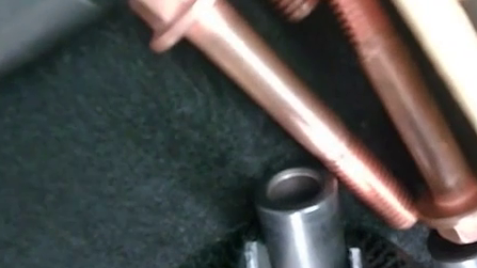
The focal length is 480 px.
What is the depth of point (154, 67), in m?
0.109
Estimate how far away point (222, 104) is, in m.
0.114
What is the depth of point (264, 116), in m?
0.117
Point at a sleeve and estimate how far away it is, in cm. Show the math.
Position in the image: (296, 214)
Opposite edges: (268, 252), (344, 238)
Size in the image = sqrt((344 - 268)**2 + (252 - 238)**2) = 77 px
Real size ~ 1.9 cm
Distance = focal length * real size / size in the image = 480 * 1.9 / 77 = 11.8 cm
